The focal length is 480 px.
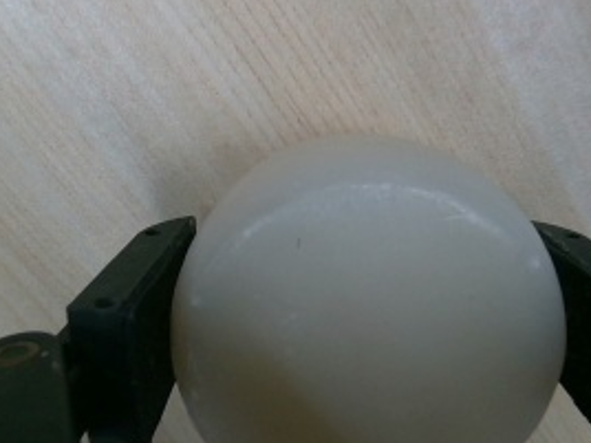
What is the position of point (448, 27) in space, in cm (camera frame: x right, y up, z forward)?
(3.2, 4.0, 9.7)

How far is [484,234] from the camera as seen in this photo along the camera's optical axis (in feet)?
0.228

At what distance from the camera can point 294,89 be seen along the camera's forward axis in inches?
3.97

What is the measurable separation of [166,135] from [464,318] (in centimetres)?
7.0

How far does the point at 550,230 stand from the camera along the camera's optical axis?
107 mm

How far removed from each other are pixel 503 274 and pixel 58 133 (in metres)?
0.092

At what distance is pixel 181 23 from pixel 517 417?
9.5cm

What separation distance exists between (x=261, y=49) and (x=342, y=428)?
7.3 centimetres

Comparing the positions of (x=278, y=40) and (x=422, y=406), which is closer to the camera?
(x=422, y=406)

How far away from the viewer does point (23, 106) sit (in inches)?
4.01

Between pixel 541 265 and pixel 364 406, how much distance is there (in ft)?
0.116

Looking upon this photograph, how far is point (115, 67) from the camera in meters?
0.100

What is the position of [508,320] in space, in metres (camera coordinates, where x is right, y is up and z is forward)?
(0.033, -0.015, 0.072)

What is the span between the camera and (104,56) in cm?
9.9

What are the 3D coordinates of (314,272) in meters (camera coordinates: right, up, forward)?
(0.003, -0.007, 0.071)

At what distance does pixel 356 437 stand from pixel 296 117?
0.063m

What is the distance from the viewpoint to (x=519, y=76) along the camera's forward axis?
100mm

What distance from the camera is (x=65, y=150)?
10.4cm

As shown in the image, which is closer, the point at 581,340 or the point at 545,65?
the point at 581,340

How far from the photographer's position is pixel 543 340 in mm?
74

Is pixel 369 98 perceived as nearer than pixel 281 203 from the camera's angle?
No
